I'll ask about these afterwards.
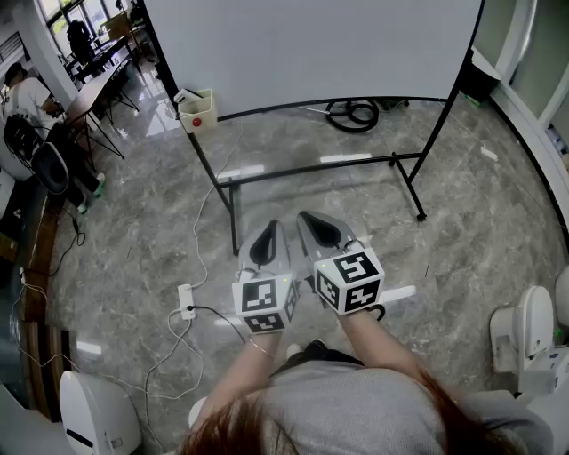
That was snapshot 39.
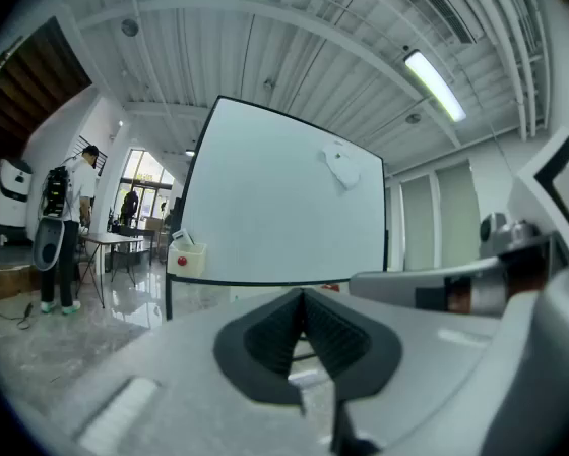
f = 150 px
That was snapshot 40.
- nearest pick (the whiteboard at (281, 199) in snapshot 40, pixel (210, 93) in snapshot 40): whiteboard at (281, 199) in snapshot 40
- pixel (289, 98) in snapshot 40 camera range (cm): 148
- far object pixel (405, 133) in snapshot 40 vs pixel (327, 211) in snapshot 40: pixel (405, 133) in snapshot 40
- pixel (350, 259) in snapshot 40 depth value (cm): 74
